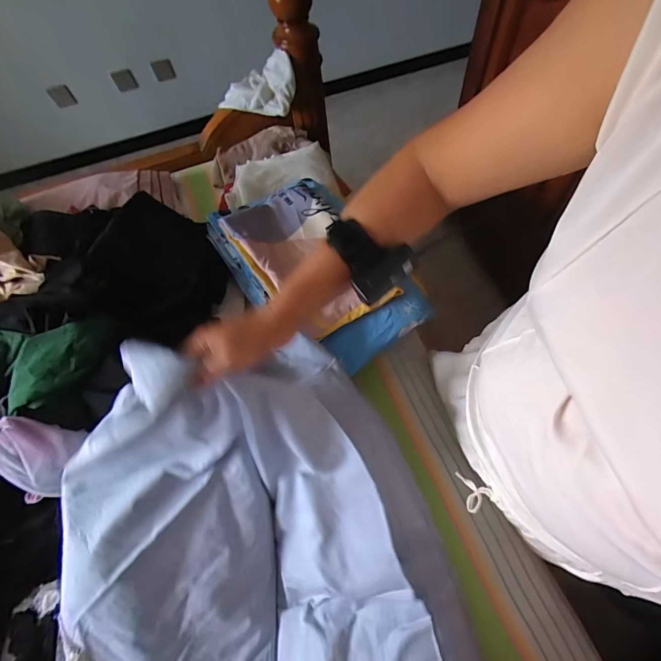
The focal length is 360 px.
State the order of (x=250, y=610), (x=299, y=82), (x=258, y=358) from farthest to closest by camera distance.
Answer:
(x=299, y=82) > (x=250, y=610) > (x=258, y=358)

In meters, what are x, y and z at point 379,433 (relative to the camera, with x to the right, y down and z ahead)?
(0.082, 0.169, 0.586)

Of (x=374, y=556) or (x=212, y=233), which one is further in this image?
(x=212, y=233)

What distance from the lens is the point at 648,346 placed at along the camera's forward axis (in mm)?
205

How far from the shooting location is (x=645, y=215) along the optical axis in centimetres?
19.1

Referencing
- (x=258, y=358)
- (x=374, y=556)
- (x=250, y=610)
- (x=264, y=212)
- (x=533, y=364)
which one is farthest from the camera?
(x=264, y=212)

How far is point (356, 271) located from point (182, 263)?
1.681 feet

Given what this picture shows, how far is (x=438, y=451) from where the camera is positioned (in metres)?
0.732

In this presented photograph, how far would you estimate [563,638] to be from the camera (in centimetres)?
56.9

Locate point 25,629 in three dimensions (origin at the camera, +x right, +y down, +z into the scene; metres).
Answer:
(-0.461, 0.453, 0.576)

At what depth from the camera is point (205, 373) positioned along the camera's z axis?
370mm

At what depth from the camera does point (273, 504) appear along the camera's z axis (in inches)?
23.10

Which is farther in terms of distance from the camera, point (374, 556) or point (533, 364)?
point (374, 556)

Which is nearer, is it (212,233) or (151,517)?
(151,517)

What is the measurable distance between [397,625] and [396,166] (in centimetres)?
59.8

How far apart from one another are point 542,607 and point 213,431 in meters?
0.622

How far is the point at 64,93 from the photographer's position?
1.668 meters

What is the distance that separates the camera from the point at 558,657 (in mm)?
554

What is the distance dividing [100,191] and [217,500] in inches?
30.53

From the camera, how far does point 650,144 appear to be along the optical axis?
0.179 metres

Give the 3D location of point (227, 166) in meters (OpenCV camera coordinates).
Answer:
(-0.290, -0.469, 1.025)

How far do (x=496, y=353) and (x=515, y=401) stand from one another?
6.0 centimetres

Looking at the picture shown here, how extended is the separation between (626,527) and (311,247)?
0.667 m
